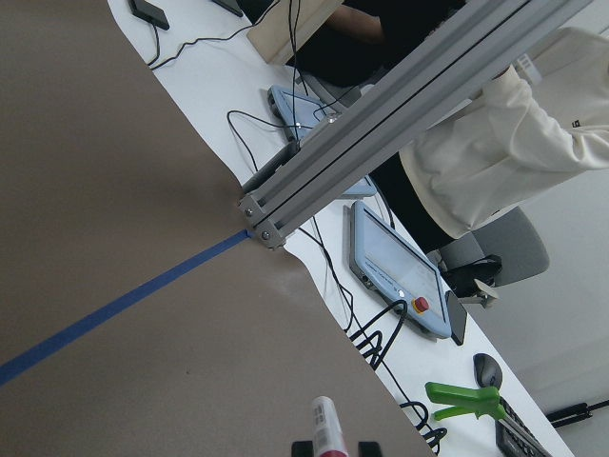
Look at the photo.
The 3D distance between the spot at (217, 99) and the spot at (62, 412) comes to 68.1 cm.
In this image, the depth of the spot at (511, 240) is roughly 209.0 cm.
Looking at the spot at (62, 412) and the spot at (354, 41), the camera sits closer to the spot at (62, 412).
